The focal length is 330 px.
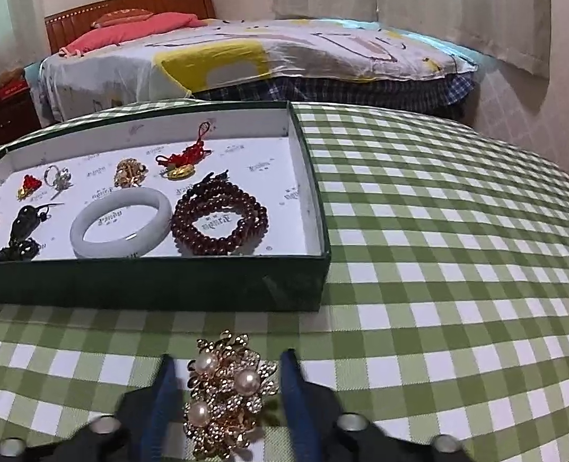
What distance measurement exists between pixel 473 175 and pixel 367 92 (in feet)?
2.04

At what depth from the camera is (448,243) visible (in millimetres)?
194

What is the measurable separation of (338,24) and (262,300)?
6.282 ft

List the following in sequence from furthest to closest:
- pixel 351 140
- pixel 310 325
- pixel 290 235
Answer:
pixel 351 140
pixel 290 235
pixel 310 325

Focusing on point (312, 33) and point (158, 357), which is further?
point (312, 33)

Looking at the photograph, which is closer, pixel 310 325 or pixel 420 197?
pixel 310 325

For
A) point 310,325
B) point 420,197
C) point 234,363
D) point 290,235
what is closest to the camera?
point 234,363

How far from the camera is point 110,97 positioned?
64.3 cm

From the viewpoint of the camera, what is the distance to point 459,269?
17.5 centimetres

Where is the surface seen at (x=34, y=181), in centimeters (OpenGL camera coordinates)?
(-23.5, 5.9, -24.4)

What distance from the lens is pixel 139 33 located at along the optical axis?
1.64 meters

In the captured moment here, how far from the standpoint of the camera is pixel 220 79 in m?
0.54

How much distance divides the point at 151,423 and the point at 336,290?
0.11m

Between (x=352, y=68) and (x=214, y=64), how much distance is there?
1.266 ft

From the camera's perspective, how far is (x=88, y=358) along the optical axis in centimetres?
11.9

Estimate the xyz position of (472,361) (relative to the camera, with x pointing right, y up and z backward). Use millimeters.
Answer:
(93, -56, -127)

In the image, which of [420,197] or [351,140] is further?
[351,140]

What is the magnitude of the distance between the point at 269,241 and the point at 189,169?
10.4 centimetres

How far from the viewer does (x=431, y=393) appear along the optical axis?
0.379ft

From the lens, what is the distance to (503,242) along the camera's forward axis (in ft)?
0.66

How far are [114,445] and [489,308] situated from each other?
18.3cm

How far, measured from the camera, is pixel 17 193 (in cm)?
24.4

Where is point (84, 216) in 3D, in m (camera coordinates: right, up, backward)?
(-0.134, 0.014, -0.191)
